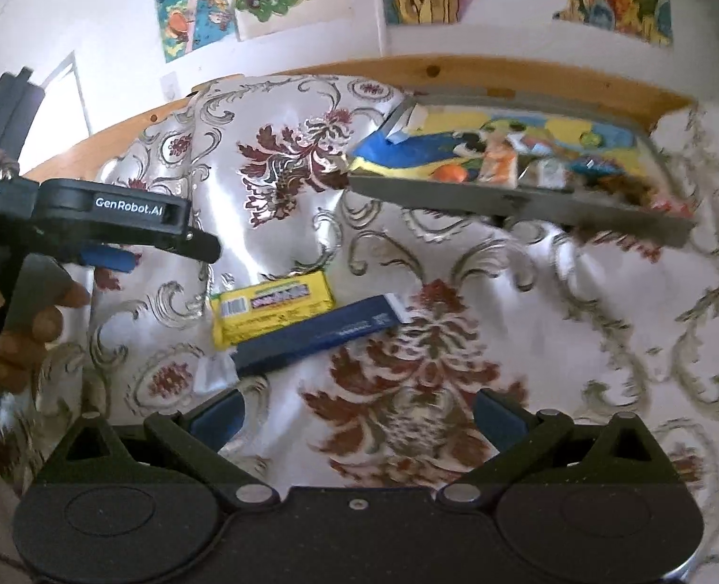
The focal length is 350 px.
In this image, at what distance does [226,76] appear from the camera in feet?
2.073

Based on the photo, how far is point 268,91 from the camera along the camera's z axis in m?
0.421

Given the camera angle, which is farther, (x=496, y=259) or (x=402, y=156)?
(x=402, y=156)

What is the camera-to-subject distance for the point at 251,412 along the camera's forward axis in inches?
9.09

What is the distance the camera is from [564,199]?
25.8 cm

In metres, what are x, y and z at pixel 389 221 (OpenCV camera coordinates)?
(0.024, -0.056, 0.281)

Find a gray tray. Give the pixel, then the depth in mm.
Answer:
[521,206], 284 mm

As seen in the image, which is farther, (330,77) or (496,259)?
(330,77)

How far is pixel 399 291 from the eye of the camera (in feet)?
0.959

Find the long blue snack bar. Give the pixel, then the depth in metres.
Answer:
(317, 336), 0.263 metres

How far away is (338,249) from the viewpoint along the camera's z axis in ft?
1.042

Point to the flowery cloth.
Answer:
(521, 321)

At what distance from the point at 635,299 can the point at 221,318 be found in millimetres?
346

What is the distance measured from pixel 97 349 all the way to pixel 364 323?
0.234 metres

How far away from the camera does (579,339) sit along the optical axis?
0.237 meters

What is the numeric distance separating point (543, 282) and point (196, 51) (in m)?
0.832

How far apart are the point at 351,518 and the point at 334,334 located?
0.705ft

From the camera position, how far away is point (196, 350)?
28.0cm

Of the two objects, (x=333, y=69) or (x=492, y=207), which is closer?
(x=492, y=207)

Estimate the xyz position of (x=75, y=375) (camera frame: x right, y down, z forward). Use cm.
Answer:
(-21.5, 6.0, 19.7)
